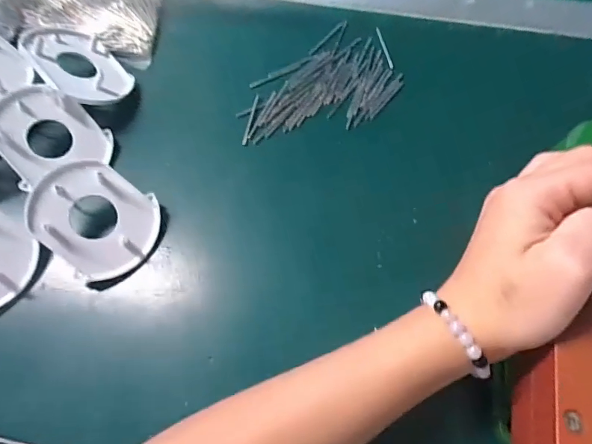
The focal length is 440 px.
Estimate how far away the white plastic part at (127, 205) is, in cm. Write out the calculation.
Opposite edges: (44, 176), (145, 258)
True size ≈ 7.7 cm
Size in pixels = sqrt((145 - 44)^2 + (258 - 176)^2) = 130 px
Depth = focal length * true size / size in pixels = 440 * 7.7 / 130 = 26.1 cm
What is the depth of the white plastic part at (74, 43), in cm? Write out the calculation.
Opposite edges: (23, 32), (128, 94)
True size ≈ 8.6 cm
Size in pixels = sqrt((128 - 23)^2 + (94 - 32)^2) = 122 px
Depth = focal length * true size / size in pixels = 440 * 8.6 / 122 = 31.0 cm
